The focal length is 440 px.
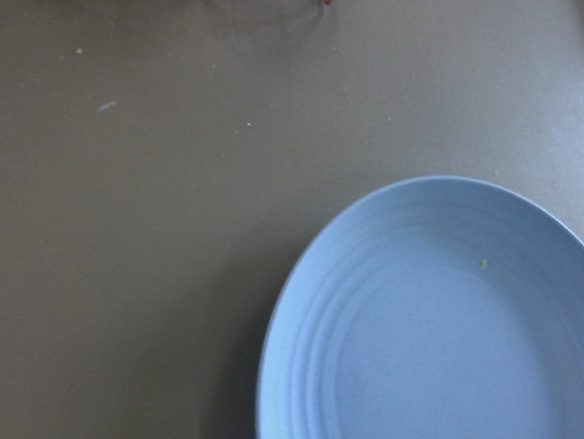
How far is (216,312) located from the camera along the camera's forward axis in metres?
0.200

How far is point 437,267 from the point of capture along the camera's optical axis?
23.7cm

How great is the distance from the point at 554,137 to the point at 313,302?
21.2cm

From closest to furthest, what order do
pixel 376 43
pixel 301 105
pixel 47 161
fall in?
pixel 47 161 < pixel 301 105 < pixel 376 43

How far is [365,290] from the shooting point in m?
0.219

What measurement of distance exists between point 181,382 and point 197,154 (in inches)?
4.22

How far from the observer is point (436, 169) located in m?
0.259

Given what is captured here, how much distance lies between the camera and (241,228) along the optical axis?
8.45 inches

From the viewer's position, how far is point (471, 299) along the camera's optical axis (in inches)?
9.40

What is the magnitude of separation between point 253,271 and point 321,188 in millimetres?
58

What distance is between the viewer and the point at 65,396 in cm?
17.4

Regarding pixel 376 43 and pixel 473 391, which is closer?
pixel 473 391

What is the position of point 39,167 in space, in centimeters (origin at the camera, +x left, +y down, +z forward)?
(11.3, -2.3, 19.6)

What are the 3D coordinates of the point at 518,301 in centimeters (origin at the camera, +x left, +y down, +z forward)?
(-12.7, 4.6, 24.4)

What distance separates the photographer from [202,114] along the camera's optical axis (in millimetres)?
226

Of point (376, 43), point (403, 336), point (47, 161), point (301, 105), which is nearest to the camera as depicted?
point (47, 161)

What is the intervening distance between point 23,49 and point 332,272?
0.599 ft

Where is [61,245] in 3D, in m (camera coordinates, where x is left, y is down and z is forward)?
(0.100, 0.011, 0.190)

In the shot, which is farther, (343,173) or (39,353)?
(343,173)

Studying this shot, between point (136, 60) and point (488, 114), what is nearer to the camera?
point (136, 60)

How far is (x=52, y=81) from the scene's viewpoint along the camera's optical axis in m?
0.209

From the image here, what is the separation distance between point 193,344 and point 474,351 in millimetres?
145

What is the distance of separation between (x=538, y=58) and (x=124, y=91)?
0.281 m
